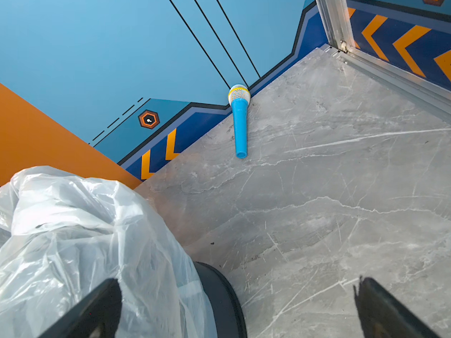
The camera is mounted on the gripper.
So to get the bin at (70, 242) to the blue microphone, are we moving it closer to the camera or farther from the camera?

farther

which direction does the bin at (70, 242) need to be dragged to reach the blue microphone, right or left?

right

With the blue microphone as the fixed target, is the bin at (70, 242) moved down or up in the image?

up

